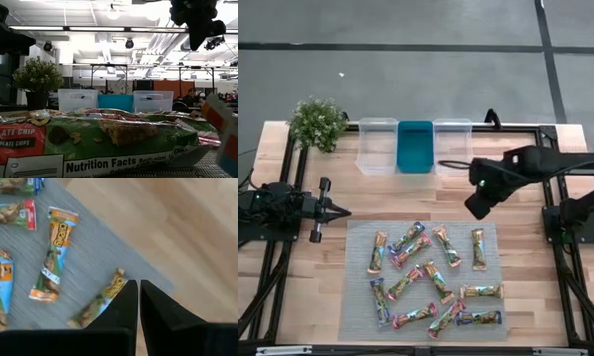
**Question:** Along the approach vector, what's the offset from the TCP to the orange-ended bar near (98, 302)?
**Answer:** 5.7 in

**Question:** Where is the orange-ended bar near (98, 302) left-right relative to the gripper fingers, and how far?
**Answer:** 1.5 in to the left

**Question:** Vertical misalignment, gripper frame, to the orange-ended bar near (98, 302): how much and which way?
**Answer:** 4.4 in down

